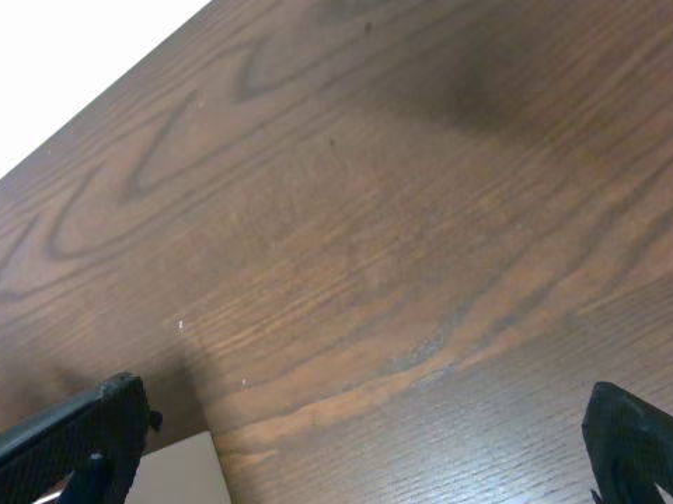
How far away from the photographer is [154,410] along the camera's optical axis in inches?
14.40

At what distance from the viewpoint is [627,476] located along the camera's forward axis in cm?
7.9

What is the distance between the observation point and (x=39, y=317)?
43.1 cm

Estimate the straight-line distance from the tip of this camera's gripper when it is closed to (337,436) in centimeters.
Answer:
22.5

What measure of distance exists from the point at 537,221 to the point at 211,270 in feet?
0.778

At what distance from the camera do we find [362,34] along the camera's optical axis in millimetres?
321

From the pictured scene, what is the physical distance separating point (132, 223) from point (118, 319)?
0.082 meters

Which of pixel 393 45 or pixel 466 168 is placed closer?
pixel 466 168

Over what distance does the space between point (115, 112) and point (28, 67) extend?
68 mm

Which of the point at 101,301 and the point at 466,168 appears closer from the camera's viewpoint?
the point at 466,168

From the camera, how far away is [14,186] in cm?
46.3

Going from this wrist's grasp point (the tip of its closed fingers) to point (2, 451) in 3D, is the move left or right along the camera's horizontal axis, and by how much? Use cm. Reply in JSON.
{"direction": "left", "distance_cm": 5.4}

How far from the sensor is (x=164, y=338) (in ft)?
1.211

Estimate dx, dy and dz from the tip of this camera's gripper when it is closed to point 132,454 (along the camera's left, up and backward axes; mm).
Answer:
(47, -7, 0)

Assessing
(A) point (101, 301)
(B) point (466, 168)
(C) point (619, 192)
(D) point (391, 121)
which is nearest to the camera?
(C) point (619, 192)

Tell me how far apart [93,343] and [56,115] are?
212 mm

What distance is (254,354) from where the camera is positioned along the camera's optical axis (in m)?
0.334

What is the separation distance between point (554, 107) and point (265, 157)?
0.201 m

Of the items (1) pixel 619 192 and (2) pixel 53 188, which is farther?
(2) pixel 53 188

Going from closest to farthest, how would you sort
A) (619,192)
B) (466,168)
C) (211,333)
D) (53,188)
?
(619,192)
(466,168)
(211,333)
(53,188)

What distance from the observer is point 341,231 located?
0.314 m

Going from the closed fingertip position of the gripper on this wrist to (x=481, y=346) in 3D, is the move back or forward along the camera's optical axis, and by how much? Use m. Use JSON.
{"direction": "forward", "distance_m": 0.175}

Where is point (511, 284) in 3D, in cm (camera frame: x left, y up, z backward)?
(-10.4, -2.0, -26.5)

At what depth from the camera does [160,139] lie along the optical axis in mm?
390

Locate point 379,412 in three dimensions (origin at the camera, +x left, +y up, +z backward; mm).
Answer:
(-28, -103, -292)

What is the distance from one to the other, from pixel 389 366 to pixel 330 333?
0.046m

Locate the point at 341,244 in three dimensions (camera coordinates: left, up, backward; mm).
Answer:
(-4, 5, -313)
